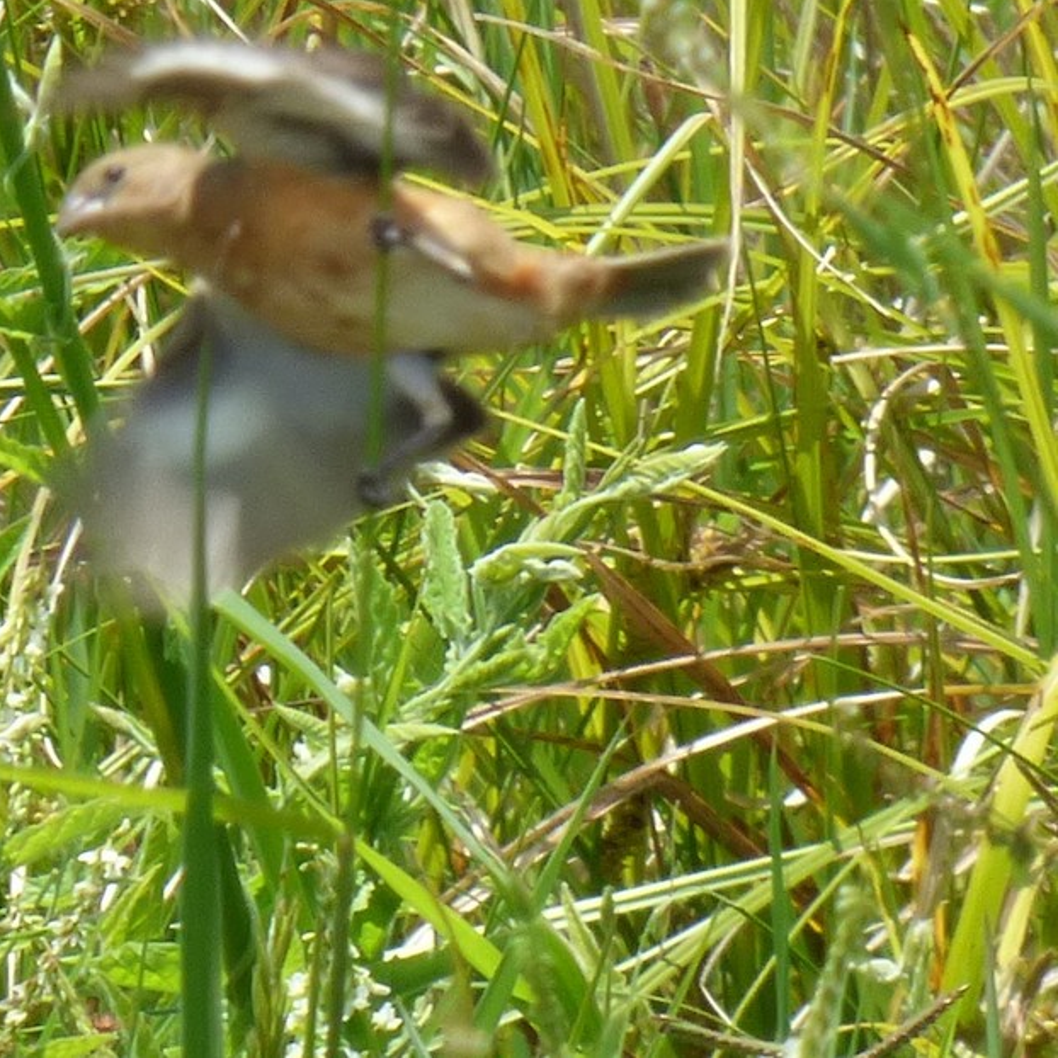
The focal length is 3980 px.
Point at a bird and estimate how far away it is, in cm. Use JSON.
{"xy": [363, 252], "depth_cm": 61.6}
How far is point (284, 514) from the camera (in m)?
0.622
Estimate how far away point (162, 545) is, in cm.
61.0
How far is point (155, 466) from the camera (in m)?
0.618
